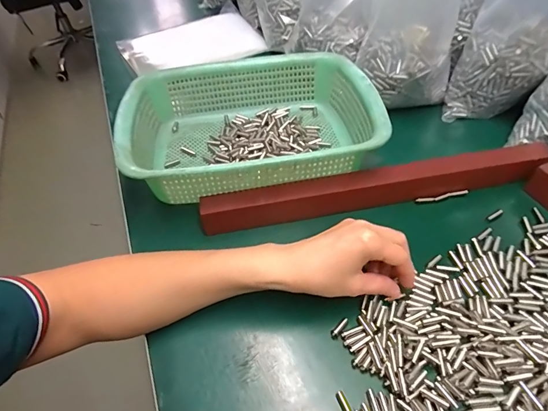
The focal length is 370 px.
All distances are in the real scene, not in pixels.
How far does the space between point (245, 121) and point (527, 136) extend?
35.7 centimetres

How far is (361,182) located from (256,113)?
0.712 ft

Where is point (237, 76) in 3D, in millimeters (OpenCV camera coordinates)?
(-51, -181, 513)

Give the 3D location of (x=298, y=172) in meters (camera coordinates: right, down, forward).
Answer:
(0.026, -0.036, 0.399)

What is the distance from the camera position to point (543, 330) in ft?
1.016

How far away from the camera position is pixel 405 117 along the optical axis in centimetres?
55.7

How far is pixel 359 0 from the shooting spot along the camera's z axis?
57.0 cm

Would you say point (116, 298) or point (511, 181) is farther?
point (511, 181)

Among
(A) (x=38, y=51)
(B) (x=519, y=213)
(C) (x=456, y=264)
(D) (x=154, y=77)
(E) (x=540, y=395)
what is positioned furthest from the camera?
(A) (x=38, y=51)

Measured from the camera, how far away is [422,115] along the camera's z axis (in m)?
0.552

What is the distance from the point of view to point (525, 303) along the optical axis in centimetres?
33.3

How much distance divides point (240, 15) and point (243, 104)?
0.293 metres

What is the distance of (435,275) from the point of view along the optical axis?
0.355 meters

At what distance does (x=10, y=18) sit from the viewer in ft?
6.029

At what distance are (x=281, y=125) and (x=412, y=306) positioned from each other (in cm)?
29.9

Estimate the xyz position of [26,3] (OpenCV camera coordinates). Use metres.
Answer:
(-1.213, -0.992, 1.782)

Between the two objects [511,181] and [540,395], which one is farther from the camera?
[511,181]

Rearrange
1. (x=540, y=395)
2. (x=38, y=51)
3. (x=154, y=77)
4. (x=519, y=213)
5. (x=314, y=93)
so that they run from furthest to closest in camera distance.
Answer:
(x=38, y=51) > (x=314, y=93) > (x=154, y=77) > (x=519, y=213) > (x=540, y=395)

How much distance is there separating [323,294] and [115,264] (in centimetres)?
18.6

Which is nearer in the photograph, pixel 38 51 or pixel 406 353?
pixel 406 353

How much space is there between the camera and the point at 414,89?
1.629ft

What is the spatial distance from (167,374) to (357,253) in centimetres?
19.0

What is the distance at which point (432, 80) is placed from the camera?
1.627 ft
